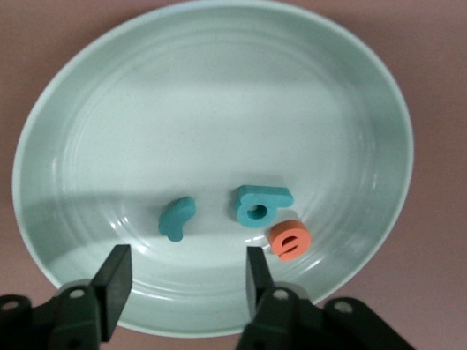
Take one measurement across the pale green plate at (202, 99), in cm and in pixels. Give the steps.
Real span ~ 18.8 cm
Edge pixels: (24, 238), (399, 92)
Apparent span = sqrt((399 - 24)**2 + (238 - 92)**2) = 402 px
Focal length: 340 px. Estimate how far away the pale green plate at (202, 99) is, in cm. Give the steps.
Depth = focal length * real span / apparent span = 340 * 18.8 / 402 = 15.9 cm
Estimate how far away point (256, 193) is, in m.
0.19
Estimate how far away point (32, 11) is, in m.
0.15
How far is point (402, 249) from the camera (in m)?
0.24
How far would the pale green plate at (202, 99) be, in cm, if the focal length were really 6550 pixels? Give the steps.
Depth = focal length * real span / apparent span = 6550 * 18.8 / 402 = 306.3 cm
